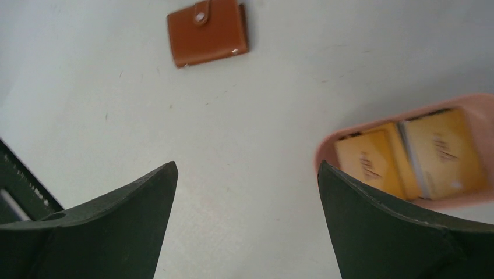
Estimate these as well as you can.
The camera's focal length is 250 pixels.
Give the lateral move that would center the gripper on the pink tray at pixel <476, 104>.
Roughly 22.7 centimeters to the right for the pink tray at pixel <476, 104>.
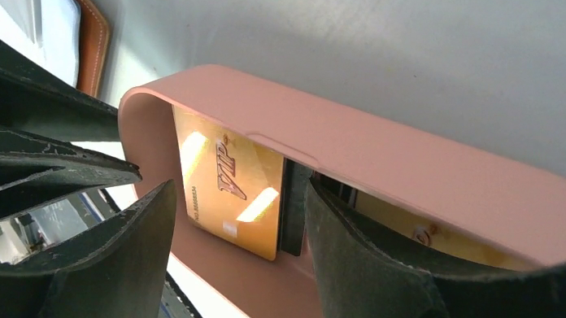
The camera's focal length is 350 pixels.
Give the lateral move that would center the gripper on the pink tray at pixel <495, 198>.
Roughly 6.3 centimeters to the right for the pink tray at pixel <495, 198>.
